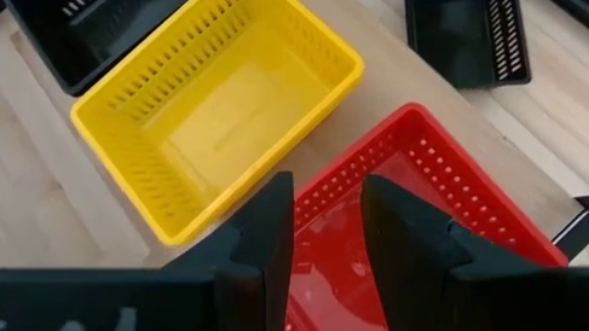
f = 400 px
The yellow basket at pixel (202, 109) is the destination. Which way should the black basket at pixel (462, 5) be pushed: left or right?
Left
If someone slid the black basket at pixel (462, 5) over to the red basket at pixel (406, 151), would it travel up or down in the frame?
Down
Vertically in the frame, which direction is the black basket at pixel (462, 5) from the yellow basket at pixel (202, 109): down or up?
Up
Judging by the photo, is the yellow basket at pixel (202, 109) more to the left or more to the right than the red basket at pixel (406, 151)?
Left
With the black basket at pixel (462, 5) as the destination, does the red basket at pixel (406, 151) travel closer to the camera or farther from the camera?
Farther
